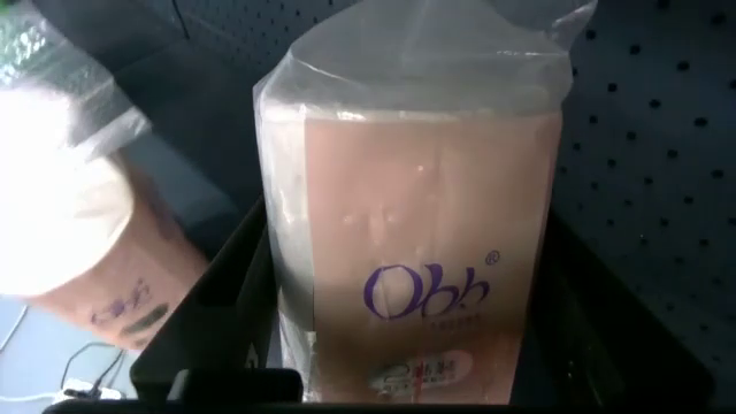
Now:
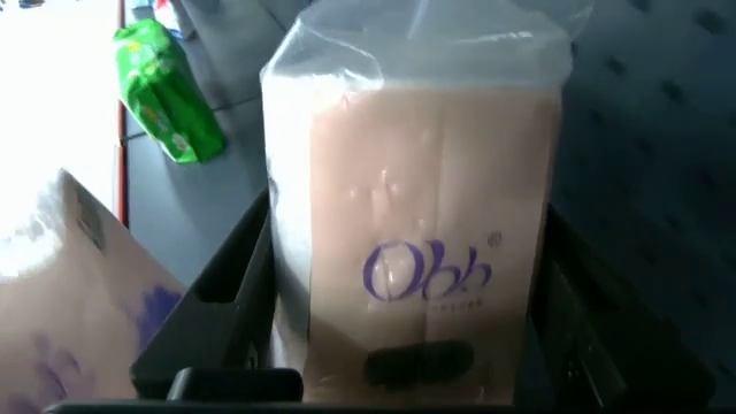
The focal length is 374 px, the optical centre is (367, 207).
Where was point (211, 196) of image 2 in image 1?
[128, 156]
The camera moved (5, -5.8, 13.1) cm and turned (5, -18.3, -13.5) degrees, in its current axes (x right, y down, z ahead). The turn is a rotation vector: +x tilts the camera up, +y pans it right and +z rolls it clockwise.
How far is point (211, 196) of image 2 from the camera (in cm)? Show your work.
Same point in image 1: (128, 156)
Lens distortion: small
Without the rotation = (128, 156) rotated by (-5, 18.3, 13.5) degrees = (284, 159)
Disparity in x = 284 - 211 = 73 px
Pixels from centre = 284 - 367 = -83 px
Depth = (focal length · move right - pixels from centre · move ahead) / disparity = (374 · 5 - (-83) · 13.1) / 73 = (1870 - (-1087.3)) / 73 = 2957.3 / 73 = 40.5 cm
